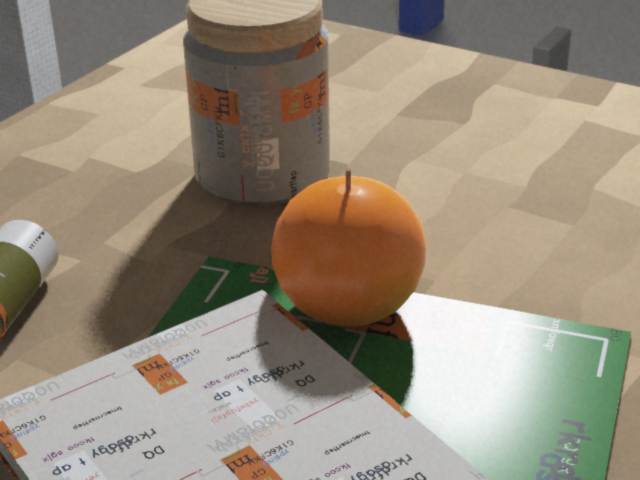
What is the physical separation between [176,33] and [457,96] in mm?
227

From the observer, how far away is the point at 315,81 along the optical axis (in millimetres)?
612

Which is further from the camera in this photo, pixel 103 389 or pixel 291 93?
pixel 291 93

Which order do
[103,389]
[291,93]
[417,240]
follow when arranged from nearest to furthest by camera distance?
1. [103,389]
2. [417,240]
3. [291,93]

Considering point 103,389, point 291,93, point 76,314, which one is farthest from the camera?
point 291,93

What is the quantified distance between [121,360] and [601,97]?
39.7cm

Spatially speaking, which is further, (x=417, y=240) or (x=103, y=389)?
(x=417, y=240)

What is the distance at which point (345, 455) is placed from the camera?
44.6 cm

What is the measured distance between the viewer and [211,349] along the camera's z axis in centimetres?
50.3

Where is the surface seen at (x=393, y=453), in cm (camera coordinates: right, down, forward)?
(2.9, 8.3, 44.7)

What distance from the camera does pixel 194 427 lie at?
461 millimetres

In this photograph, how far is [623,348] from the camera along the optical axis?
52.5 centimetres

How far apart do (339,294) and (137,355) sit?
92 millimetres

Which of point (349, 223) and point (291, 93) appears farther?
point (291, 93)

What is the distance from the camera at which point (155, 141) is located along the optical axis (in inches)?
27.89

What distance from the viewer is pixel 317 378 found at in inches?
19.11

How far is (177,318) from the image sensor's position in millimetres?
550

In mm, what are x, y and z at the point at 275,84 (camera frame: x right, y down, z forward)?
(-23, -81, 596)

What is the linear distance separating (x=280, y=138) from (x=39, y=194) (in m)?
0.148

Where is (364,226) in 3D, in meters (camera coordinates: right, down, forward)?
(0.020, -0.006, 0.504)

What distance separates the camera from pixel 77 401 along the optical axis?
18.73 inches

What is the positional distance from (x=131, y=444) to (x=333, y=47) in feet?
1.444

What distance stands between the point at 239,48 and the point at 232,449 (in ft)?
0.744
